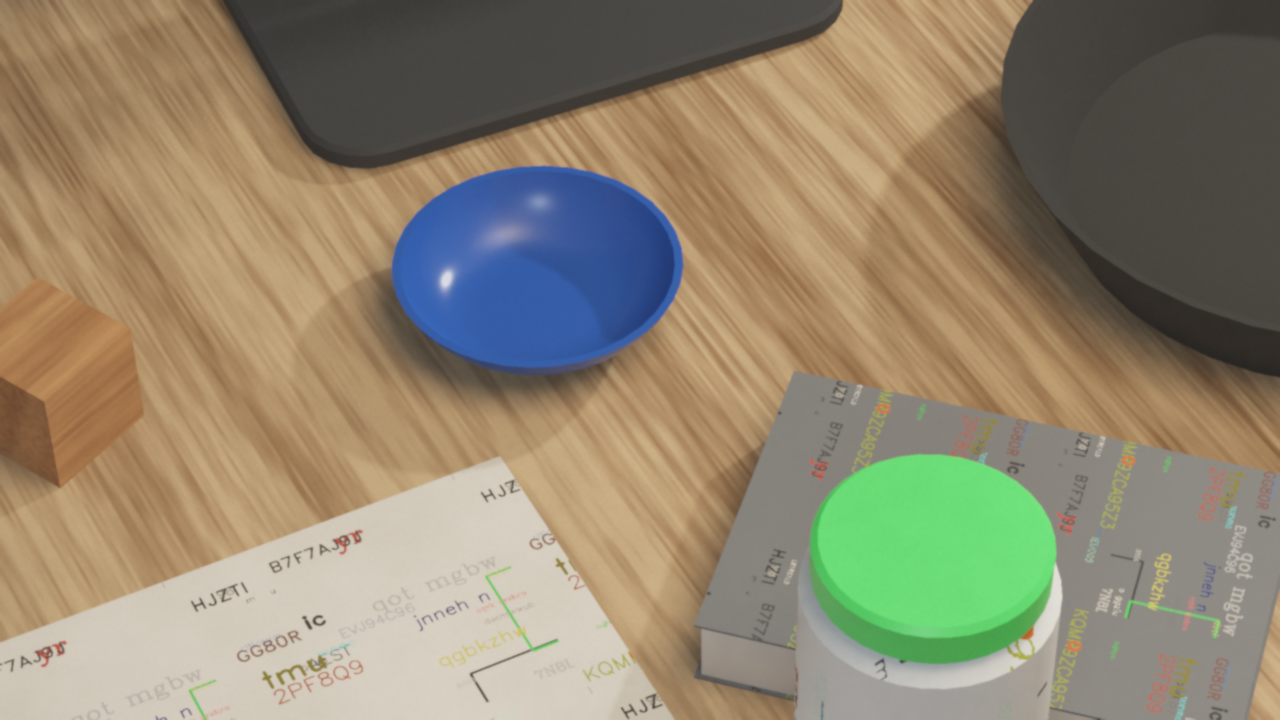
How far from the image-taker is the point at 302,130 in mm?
1315

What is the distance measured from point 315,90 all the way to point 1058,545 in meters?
0.353

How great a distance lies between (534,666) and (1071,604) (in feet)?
0.565

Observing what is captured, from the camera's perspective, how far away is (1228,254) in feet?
4.165

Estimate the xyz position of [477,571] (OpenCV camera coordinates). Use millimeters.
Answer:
(-53, 70, 1173)

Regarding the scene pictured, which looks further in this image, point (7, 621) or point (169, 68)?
point (169, 68)

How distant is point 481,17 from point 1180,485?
1.153 ft

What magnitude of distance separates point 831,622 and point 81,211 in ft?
1.393

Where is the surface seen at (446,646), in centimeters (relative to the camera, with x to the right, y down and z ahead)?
(-6.2, 9.2, 115.0)

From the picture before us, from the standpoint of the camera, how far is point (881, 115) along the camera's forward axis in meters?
1.330

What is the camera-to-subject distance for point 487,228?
127.4cm

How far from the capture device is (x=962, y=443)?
1.175 meters

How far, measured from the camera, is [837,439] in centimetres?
117.7

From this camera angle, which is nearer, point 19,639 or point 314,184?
point 19,639

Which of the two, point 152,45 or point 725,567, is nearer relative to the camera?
point 725,567

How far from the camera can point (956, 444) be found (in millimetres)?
1175

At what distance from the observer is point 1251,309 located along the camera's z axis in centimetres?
125.0
